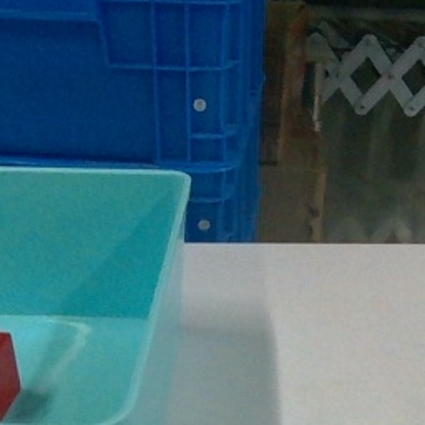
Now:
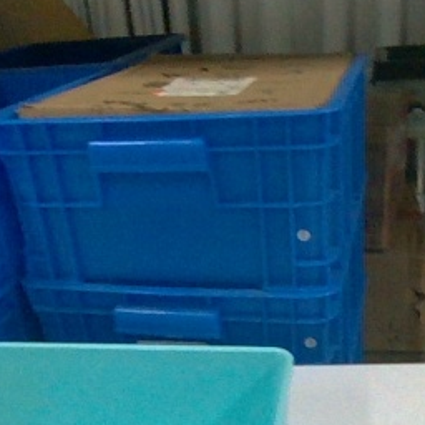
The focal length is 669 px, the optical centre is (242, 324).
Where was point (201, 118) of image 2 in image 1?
out of view
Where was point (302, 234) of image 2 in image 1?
[199, 104]
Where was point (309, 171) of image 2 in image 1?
[208, 31]
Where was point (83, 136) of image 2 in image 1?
out of view
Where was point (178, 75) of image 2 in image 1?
out of view
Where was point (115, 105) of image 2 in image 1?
out of view
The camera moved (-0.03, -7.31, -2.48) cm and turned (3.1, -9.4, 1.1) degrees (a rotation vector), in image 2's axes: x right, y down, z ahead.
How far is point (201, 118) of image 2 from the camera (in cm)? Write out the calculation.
Match in image 1: out of view, so can't triangulate
Depth by eye ≈ 53.4 cm
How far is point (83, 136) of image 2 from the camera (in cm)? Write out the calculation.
Match in image 1: out of view, so can't triangulate
Depth by eye ≈ 56.3 cm
